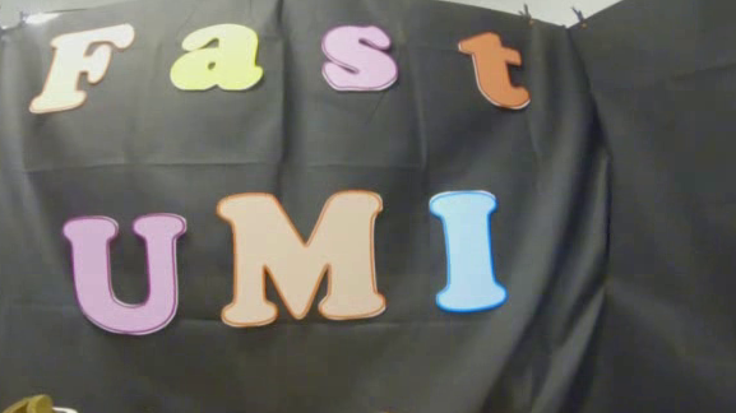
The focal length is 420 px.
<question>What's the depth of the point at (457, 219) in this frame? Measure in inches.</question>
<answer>36.6 inches</answer>
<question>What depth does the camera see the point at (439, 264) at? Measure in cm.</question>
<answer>90.2 centimetres</answer>
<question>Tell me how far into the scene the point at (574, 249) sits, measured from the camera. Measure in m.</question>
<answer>0.979 metres</answer>
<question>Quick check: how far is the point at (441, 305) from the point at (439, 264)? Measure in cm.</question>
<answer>10.1 centimetres</answer>
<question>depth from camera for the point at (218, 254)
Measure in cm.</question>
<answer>81.6 centimetres</answer>
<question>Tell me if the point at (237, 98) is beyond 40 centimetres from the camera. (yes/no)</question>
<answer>yes</answer>
